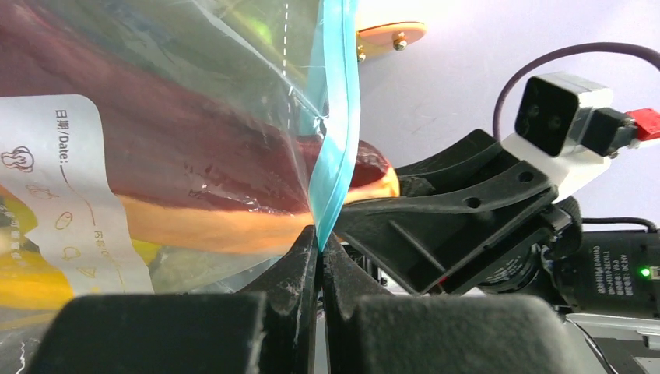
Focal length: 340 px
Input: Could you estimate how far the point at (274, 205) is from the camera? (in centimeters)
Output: 14.9
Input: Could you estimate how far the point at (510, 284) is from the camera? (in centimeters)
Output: 23.0
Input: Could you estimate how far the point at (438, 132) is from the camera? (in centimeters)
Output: 74.0
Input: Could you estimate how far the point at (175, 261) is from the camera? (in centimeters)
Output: 15.9
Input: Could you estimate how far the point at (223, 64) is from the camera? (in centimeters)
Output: 16.9
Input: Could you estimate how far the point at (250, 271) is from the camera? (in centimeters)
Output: 16.5
